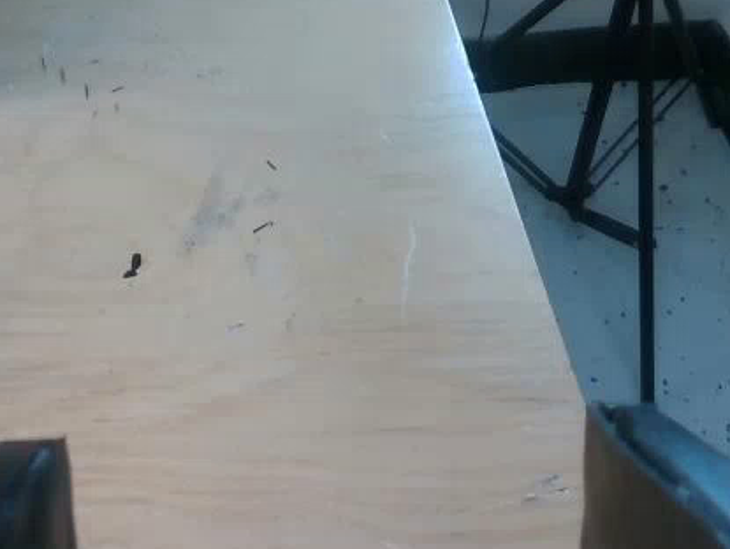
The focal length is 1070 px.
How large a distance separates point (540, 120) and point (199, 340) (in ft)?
3.908

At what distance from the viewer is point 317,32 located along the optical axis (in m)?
0.534

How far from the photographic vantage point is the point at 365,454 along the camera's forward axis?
1.251ft

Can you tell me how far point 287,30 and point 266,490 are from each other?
25.5cm

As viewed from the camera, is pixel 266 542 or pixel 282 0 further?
pixel 282 0

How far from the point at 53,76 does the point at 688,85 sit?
1.269 m

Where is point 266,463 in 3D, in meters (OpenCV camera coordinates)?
(-0.035, 0.066, 0.377)

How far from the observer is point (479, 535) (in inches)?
14.32

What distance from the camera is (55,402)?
1.279ft

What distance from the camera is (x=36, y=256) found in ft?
1.422

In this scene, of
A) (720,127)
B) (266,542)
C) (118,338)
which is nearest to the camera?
(266,542)

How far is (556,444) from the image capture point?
0.387m

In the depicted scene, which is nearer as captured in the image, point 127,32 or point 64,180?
point 64,180

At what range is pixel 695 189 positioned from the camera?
1500 mm

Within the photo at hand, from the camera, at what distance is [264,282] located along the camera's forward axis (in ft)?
1.408

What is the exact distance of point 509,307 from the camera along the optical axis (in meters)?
0.426

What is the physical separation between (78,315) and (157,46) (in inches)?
6.60

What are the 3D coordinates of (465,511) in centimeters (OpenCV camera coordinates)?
(3.4, 8.0, 36.9)

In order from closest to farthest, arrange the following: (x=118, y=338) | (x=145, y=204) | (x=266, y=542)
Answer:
(x=266, y=542)
(x=118, y=338)
(x=145, y=204)

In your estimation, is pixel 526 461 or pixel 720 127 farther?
pixel 720 127

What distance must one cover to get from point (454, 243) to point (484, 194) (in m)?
0.033

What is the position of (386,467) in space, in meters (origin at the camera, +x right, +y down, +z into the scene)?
(0.007, 0.067, 0.378)

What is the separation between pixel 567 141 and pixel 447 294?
3.678ft
